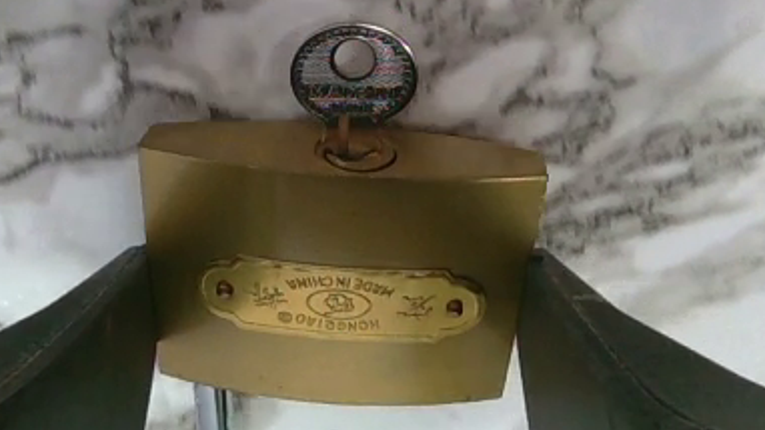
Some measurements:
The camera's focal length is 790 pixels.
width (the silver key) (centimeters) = 2.1
